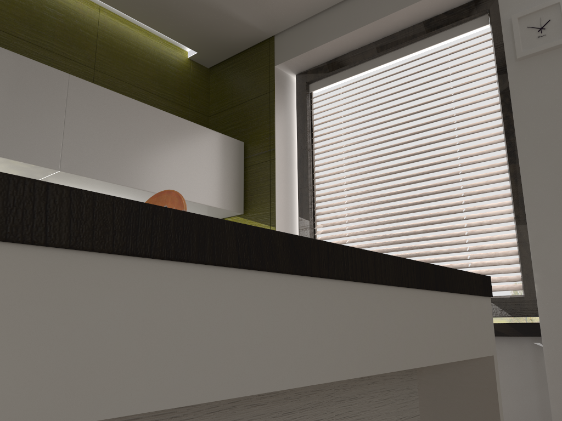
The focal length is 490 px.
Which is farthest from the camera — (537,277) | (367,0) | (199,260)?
(367,0)

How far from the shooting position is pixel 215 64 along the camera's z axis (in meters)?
3.15

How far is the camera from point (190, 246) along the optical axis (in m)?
0.51

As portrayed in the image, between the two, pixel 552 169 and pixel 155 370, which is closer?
pixel 155 370

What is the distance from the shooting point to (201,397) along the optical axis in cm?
50

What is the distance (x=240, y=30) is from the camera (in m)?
2.80

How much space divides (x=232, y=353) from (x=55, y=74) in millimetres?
1860

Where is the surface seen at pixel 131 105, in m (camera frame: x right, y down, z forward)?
(-0.70, -0.49, 2.28)

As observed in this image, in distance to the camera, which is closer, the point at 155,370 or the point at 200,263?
the point at 155,370

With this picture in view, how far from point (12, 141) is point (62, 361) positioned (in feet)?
5.61

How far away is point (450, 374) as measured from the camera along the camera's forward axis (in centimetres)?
125

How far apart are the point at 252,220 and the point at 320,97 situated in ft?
32.5

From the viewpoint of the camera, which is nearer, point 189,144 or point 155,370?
point 155,370

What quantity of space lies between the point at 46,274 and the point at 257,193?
2339 mm

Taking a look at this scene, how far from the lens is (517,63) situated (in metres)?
1.81

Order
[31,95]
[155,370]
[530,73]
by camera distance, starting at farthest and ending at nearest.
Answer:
[31,95] > [530,73] > [155,370]

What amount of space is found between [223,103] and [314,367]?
2600 millimetres

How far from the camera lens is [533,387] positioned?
1699 mm

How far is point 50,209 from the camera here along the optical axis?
1.32 ft

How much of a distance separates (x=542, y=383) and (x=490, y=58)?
13483mm

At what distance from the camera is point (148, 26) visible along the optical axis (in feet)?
9.00

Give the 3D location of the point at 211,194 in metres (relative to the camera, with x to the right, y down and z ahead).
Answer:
(-0.37, -0.09, 2.58)

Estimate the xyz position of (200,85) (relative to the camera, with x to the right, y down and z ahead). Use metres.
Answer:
(-0.52, -0.80, 3.12)
